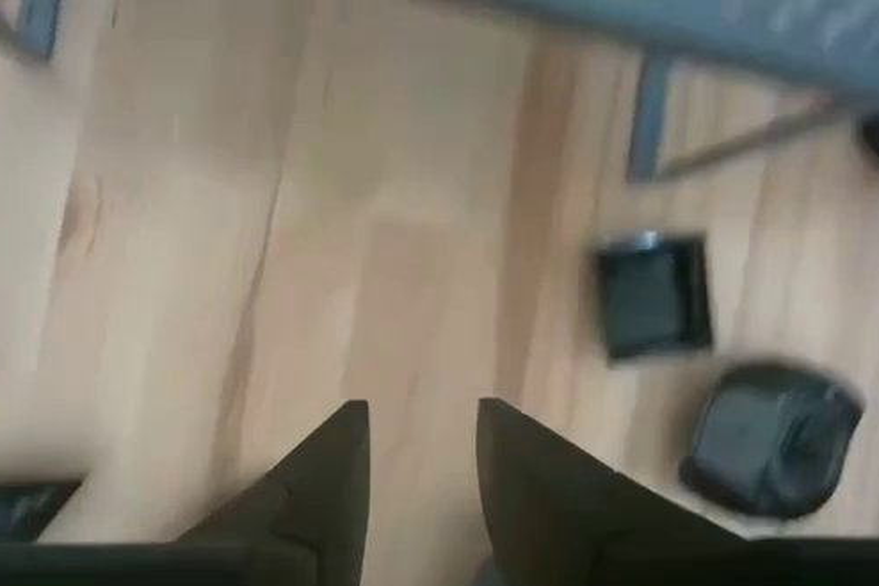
Was the camera aimed too far left to have the rounded plate @ (773, 439) centred?
yes
Which way, left or right, should you tell someone standing in front of the camera and facing it to turn so the square plate @ (655, 296) is straight ahead?
left
